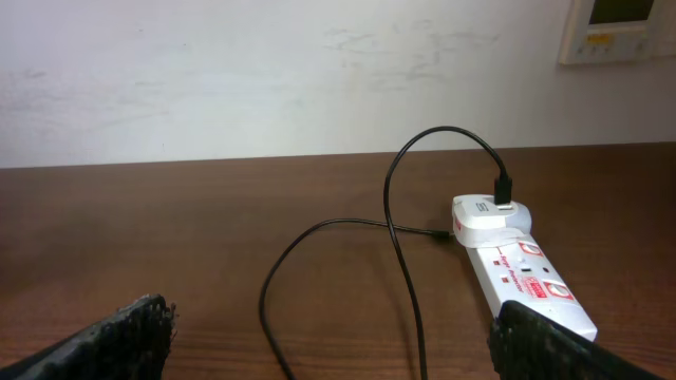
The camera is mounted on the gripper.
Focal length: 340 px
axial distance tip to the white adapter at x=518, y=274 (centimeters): 17.2
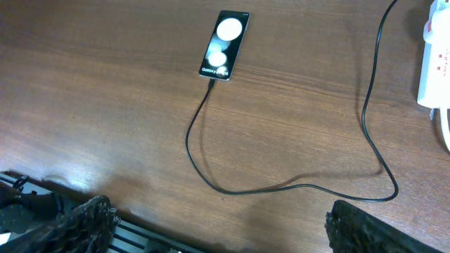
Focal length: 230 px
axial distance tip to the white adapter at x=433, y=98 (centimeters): 28.0
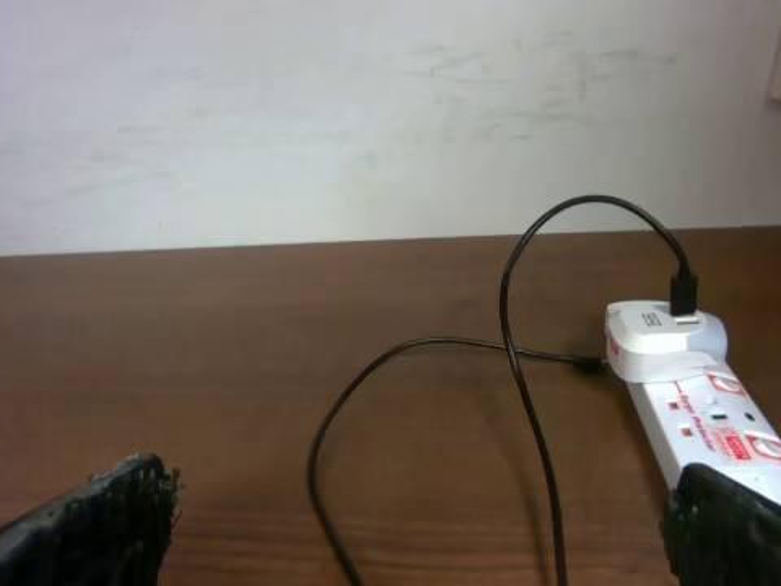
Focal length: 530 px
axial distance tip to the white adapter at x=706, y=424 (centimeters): 17.3
